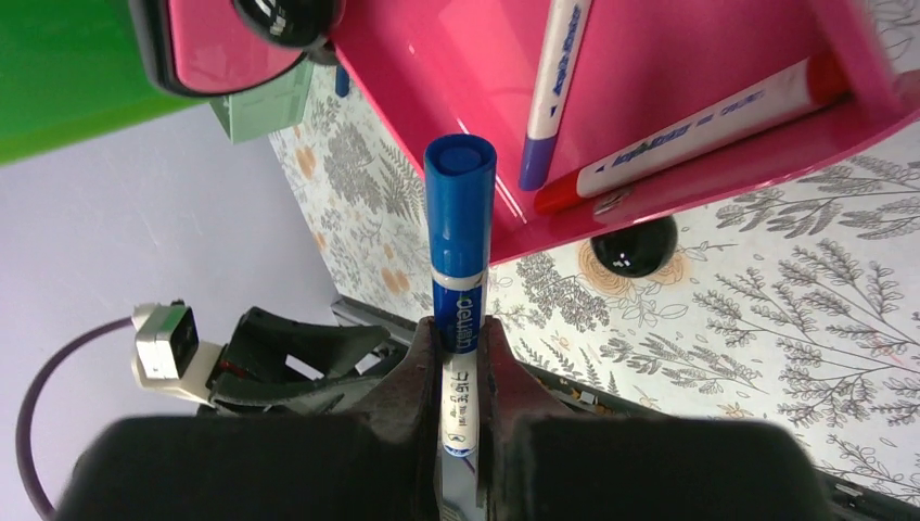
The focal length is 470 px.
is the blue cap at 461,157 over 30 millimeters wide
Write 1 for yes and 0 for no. 0
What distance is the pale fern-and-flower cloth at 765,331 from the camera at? 22.9 centimeters.
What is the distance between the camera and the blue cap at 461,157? 9.1 centimeters from the camera.
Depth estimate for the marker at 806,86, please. Its depth is about 11.3 centimeters.
